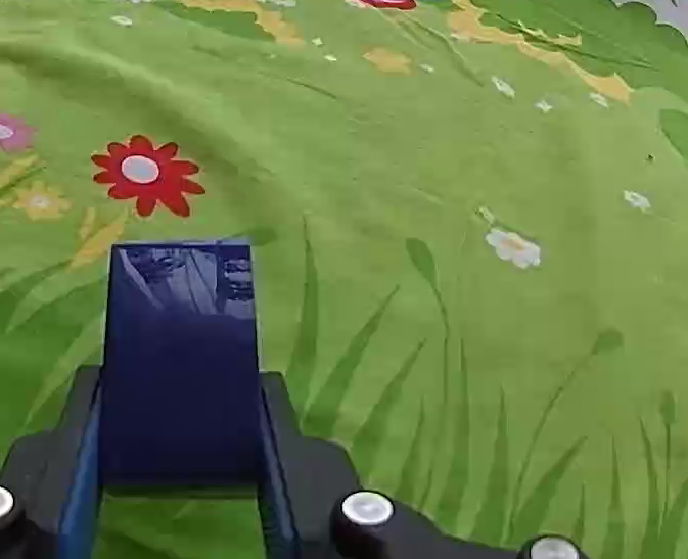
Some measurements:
the surface at (337,351) camera distance: 17.3 centimeters
the surface at (178,439) observed depth: 9.6 centimeters
depth of the surface at (178,423): 9.7 centimeters
camera-to-surface at (41,257) distance: 16.9 centimeters
